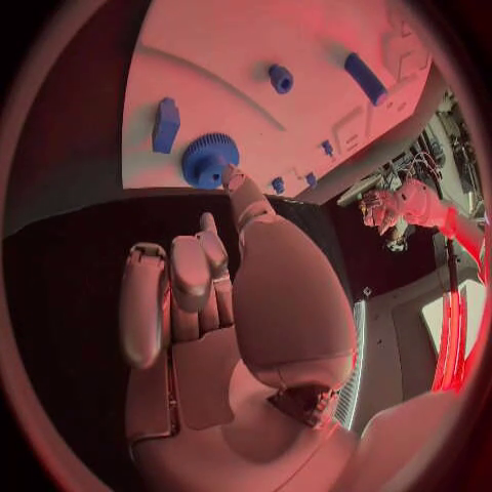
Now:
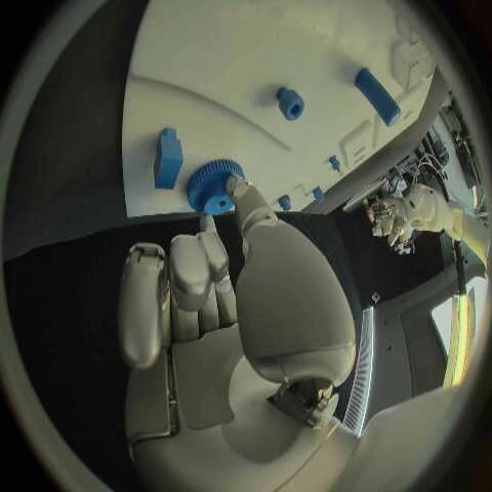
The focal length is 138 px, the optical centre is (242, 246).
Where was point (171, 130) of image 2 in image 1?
[170, 100]
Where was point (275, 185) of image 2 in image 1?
[268, 164]
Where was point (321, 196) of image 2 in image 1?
[314, 182]
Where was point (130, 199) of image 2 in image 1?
[127, 170]
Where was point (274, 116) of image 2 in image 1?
[266, 90]
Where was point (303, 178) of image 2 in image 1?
[297, 161]
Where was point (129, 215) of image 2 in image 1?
[125, 187]
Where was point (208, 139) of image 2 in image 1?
[204, 111]
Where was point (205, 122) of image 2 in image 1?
[202, 94]
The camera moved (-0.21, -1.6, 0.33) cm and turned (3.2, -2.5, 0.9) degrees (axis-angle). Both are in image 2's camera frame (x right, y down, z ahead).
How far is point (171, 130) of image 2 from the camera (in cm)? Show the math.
Same point in image 1: (170, 100)
Lens distortion: too large to triangulate
Depth by eye ≈ 6.9 cm
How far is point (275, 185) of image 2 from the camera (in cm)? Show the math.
Same point in image 1: (268, 164)
Lens distortion: too large to triangulate
Depth by eye ≈ 19.0 cm
